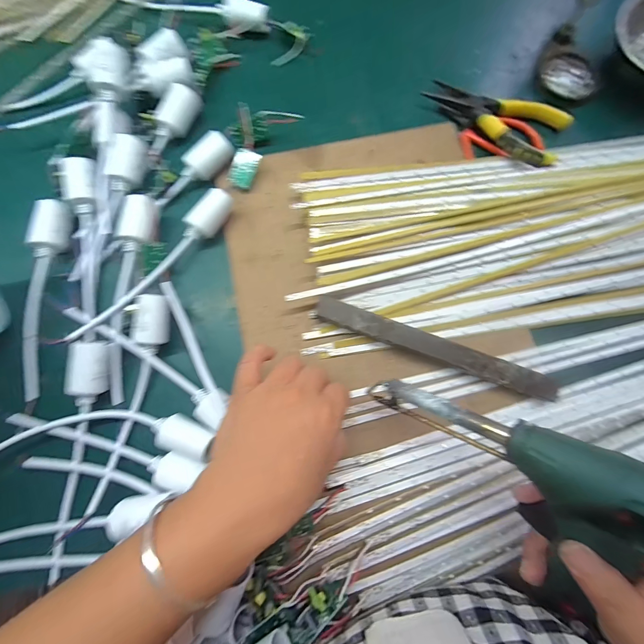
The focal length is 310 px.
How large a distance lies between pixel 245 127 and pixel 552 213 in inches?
12.12

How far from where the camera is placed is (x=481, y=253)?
0.30m

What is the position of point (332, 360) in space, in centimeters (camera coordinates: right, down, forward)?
(0.9, 3.5, 28.5)

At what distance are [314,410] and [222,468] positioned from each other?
0.07m

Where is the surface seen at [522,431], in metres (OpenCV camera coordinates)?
(0.120, 0.066, 0.188)

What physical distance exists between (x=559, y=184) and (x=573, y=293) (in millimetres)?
105

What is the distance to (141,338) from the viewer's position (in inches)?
10.86

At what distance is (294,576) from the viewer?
23.9 centimetres

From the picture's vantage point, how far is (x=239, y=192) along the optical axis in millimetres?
323

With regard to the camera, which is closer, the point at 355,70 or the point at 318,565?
the point at 318,565

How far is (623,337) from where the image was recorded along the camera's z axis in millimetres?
289

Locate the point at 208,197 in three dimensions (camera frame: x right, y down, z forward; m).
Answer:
(-0.107, -0.118, 0.295)

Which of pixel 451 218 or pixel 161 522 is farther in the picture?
pixel 451 218

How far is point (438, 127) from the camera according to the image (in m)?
0.34

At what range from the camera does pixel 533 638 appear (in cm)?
17.5

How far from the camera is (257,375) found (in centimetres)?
22.7

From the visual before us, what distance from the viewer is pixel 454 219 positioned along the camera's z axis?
0.29 meters

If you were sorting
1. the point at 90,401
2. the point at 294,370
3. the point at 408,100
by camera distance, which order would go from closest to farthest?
1. the point at 294,370
2. the point at 90,401
3. the point at 408,100

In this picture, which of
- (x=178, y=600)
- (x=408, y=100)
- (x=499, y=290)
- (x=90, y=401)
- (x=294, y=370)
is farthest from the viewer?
(x=408, y=100)

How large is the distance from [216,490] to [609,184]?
0.42 metres

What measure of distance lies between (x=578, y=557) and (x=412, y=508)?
0.11m

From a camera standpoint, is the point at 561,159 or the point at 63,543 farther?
the point at 561,159

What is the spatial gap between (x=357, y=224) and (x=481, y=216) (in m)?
0.12
